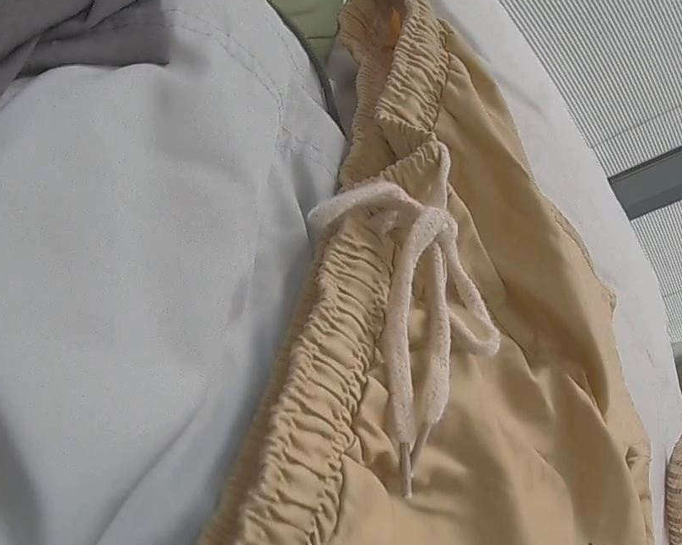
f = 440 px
Compute the depth of pixel (217, 237) in camera coordinates. In meters, please. Roughly is fine. Format: JSON
=> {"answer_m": 0.11}
Measure the straight-line distance from pixel (581, 60) to pixel (281, 116). In meters, please. Roughly is fine. Format: JSON
=> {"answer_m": 1.29}
Let me know the depth of pixel (581, 60). In meters, please. Roughly is fine. Format: JSON
=> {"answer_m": 1.08}
Please report the distance between the lens and pixel (588, 98). In meters, please. Roughly is fine. Format: JSON
=> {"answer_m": 1.15}
Identify the one closer to the camera: pixel (133, 362) or pixel (599, 72). Format: JSON
=> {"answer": "pixel (133, 362)"}
Work out how far pixel (281, 116) is from the camera's viewpoint. In meters, please. Roughly is fine. Format: JSON
=> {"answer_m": 0.14}
what is distance of pixel (17, 63) to the camera
In meters, please. Roughly is fine. Format: JSON
=> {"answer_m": 0.08}
